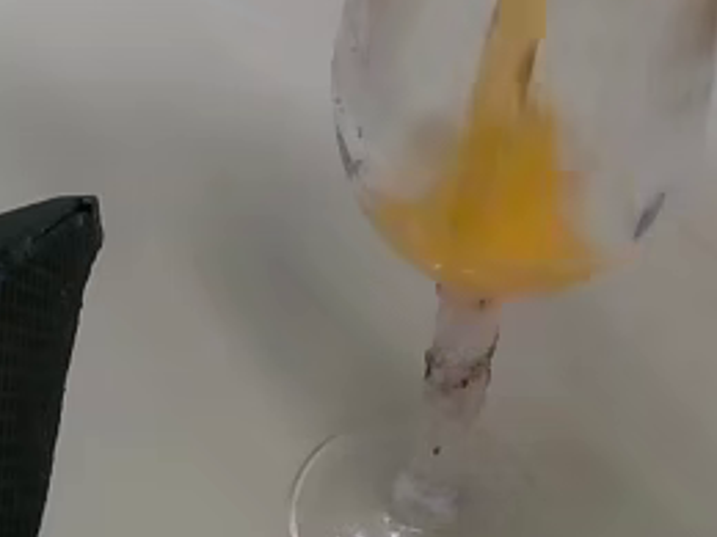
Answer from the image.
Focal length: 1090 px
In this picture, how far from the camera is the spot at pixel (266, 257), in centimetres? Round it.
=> Approximately 34 centimetres.
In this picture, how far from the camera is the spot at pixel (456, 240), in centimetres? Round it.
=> Approximately 19 centimetres.
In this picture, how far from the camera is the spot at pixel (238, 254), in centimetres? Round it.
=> Approximately 34 centimetres.
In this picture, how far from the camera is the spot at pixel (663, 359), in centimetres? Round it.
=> Approximately 32 centimetres.
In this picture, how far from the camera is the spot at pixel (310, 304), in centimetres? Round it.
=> Approximately 32 centimetres.
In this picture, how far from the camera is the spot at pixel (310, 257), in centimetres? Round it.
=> Approximately 34 centimetres.
